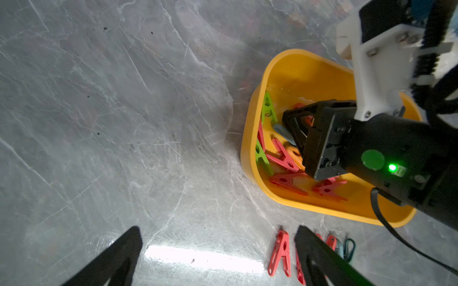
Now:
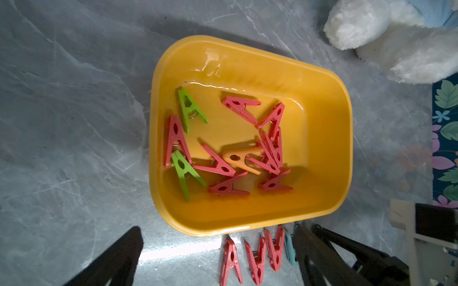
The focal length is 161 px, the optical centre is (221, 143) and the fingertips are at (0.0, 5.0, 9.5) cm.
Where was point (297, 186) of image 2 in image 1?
[352, 199]
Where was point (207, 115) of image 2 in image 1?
[277, 117]
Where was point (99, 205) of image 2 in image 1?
[190, 166]
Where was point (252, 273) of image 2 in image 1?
[299, 272]
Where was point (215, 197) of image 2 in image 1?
[277, 186]
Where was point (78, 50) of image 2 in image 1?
[199, 52]
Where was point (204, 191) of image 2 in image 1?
[267, 177]
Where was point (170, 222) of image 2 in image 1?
[262, 185]
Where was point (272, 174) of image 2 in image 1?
[327, 180]
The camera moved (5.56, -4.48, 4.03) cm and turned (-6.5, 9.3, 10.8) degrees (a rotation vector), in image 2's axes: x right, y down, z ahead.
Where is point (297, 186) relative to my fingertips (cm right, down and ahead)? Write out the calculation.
Same point in image 1: (352, 199)
Lens distortion: small
Without the rotation = (352, 199) rotated by (6.5, -9.3, -10.8) degrees = (316, 155)
Disparity in y = 155 - 186 = -31 px
Pixels from centre = 155 - 143 = 12 px
Depth = (focal length · move down - pixels from centre · move ahead) / disparity = (161 · (-4.48) - 12 · 4.03) / (-31) = (-721.28 - 48.36) / (-31) = -769.64 / (-31) = 24.8 cm
Right of the camera ≈ 11.7 cm
Down from the camera ≈ 6.3 cm
From the fingertips = (right, down, depth) - fingertips = (11.7, 6.3, 24.8) - (0.0, 5.0, 9.5) = (11.7, 1.3, 15.3) cm
Between the fingers? no
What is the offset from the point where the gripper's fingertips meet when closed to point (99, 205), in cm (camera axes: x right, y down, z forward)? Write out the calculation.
Same point in image 1: (190, 166)
Lens distortion: small
Without the rotation = (190, 166) rotated by (6.5, -9.3, -10.8) degrees = (166, 156)
Disparity in x = 166 - 99 = 67 px
Pixels from centre = 166 - 221 = -55 px
Depth = (focal length · move right - pixels from centre · move ahead) / disparity = (161 · 5.56 - (-55) · 4.03) / 67 = (895.16 - (-221.65)) / 67 = 1116.81 / 67 = 16.7 cm
Right of the camera ≈ -12.8 cm
Down from the camera ≈ 6.0 cm
From the fingertips = (right, down, depth) - fingertips = (-12.8, 6.0, 16.7) - (0.0, 5.0, 9.5) = (-12.8, 1.0, 7.2) cm
Between the fingers? no
